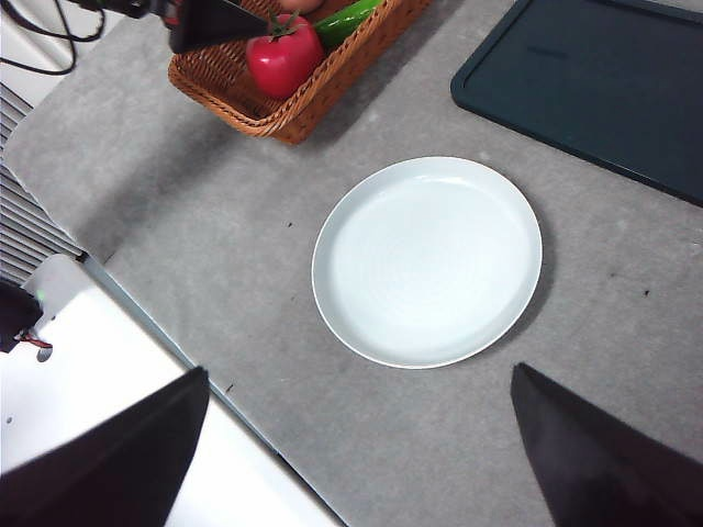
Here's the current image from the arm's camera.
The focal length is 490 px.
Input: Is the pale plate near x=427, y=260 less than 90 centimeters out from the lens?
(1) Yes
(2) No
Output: (1)
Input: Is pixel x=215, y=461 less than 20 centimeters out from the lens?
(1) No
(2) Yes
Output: (1)
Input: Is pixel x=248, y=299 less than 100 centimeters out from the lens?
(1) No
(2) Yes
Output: (2)
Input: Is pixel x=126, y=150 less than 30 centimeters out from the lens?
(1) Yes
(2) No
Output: (2)
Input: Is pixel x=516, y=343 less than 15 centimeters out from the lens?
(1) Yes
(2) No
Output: (2)
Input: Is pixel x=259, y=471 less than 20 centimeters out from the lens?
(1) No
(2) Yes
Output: (1)
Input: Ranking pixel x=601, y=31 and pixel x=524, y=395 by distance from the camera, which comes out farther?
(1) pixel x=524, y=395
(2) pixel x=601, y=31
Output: (2)
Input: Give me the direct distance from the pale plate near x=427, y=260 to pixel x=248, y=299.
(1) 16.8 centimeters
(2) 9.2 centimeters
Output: (1)
